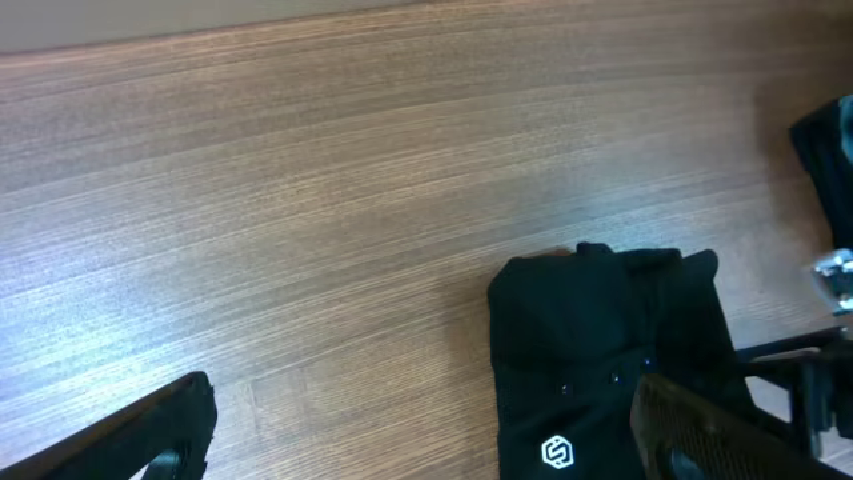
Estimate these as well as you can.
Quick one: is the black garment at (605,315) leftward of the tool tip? no
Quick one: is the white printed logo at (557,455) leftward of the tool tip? no
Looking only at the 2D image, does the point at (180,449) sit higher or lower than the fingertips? lower
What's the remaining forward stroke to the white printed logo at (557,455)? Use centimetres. about 13 cm
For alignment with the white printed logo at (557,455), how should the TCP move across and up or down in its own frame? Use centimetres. right: 9 cm; down: 19 cm
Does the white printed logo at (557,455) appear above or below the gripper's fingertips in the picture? below
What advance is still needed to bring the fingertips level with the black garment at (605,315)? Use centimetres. about 18 cm
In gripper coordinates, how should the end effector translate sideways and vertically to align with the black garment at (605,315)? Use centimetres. right: 13 cm; down: 11 cm
